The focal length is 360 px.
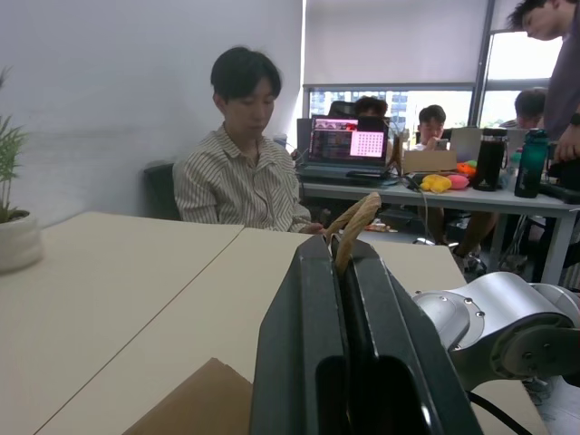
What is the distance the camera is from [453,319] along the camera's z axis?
0.806 feet

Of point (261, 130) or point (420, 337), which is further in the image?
point (261, 130)

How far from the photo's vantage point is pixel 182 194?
100.9cm

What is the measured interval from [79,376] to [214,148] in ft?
2.454

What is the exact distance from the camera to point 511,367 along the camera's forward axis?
0.234 m

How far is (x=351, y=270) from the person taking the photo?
75 mm

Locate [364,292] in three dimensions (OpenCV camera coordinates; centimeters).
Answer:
(1.5, 1.4, 6.8)

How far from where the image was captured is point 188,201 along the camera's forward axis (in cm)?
100.4

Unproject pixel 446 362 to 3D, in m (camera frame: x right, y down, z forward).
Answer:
(0.027, 0.024, 0.060)

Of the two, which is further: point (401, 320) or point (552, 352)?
point (552, 352)

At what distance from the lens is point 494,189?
1.178 m

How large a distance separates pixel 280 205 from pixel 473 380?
0.910m

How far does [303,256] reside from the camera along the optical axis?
77mm

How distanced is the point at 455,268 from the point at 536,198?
69.0 centimetres

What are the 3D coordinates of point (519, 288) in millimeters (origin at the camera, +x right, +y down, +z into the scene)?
(165, 49, 253)

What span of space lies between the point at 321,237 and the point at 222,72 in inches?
36.62

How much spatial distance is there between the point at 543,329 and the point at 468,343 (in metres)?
0.046

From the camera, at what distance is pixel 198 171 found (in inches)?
39.09

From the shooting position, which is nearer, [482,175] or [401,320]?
[401,320]

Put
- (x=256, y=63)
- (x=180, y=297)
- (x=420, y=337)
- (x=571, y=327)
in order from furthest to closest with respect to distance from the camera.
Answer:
(x=256, y=63) → (x=180, y=297) → (x=571, y=327) → (x=420, y=337)

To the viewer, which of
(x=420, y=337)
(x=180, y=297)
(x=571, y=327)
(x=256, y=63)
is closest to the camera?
(x=420, y=337)

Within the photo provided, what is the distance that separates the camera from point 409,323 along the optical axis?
6.5 centimetres

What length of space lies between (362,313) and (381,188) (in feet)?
4.043
